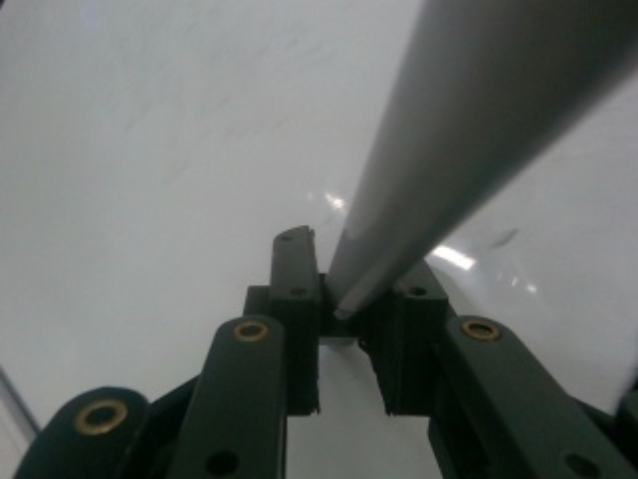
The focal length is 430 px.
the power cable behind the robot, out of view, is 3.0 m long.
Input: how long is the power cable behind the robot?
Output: the power cable is 3.0 m long.
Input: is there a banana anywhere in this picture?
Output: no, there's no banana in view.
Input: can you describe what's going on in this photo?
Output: a dark gripper with brass-coloured rings at its joints reaches in from the bottom of the view. a smooth grey cylinder runs from between its fingers up to the top right. behind it is a glossy pale surface with a few bright reflections and faint smudges.
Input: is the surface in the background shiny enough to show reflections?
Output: yes, it's shiny
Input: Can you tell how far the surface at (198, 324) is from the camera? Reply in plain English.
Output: Roughly 5.6 inches.
